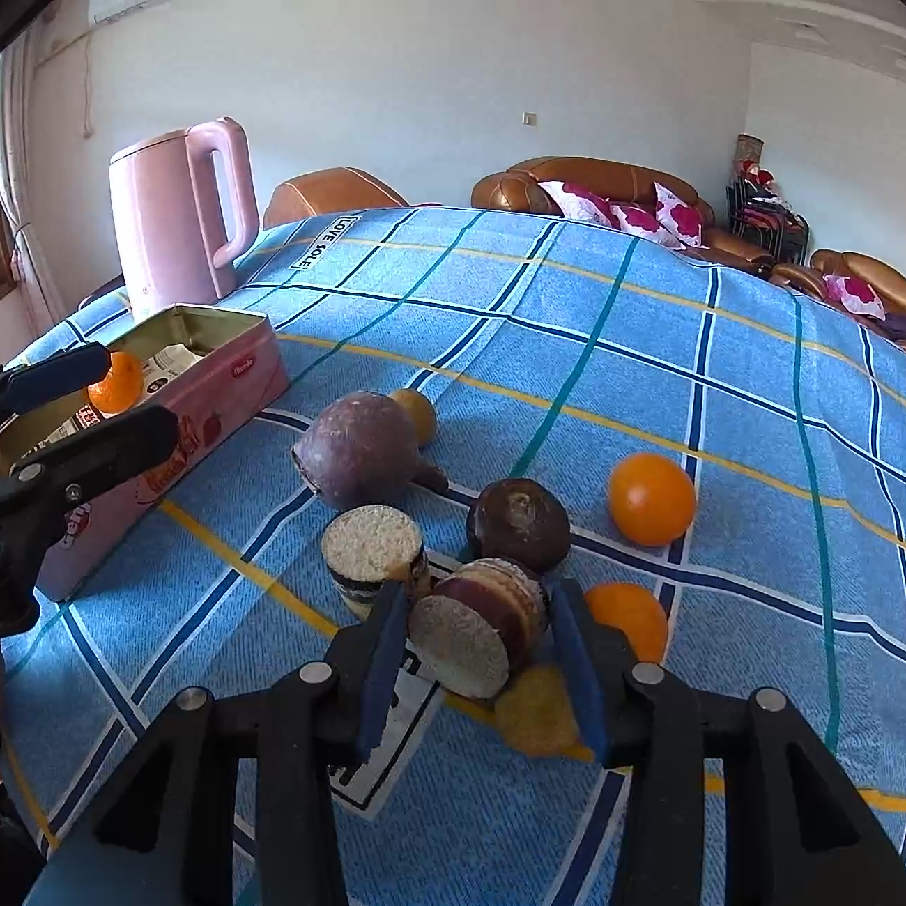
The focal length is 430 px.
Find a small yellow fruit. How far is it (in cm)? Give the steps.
Pixel: (423, 404)
Edges: (403, 388), (433, 437)
Apparent size = sqrt((433 - 403)^2 + (437 - 388)^2) = 57 px
Real size: about 2.7 cm
Depth = focal length * real size / apparent size = 430 * 2.7 / 57 = 20.4 cm
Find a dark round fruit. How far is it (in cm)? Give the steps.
Pixel: (516, 520)
Edges: (470, 509), (569, 536)
Apparent size = sqrt((569 - 470)^2 + (536 - 509)^2) = 103 px
Real size: about 3.6 cm
Depth = focal length * real size / apparent size = 430 * 3.6 / 103 = 15.0 cm
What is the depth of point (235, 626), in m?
0.131
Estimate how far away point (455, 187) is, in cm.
208.6
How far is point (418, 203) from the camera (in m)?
2.047
